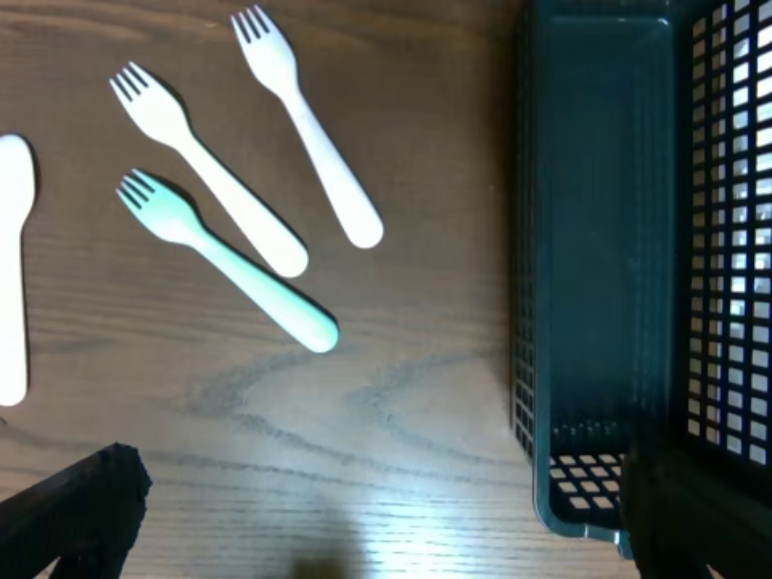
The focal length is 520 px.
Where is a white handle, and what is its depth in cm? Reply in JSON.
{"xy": [279, 246], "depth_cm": 31.2}
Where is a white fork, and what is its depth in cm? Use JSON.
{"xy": [153, 106], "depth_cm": 30.4}
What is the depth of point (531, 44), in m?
0.247
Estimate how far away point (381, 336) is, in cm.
32.1
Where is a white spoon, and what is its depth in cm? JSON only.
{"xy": [4, 184], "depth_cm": 30.5}
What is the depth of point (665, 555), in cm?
8.2
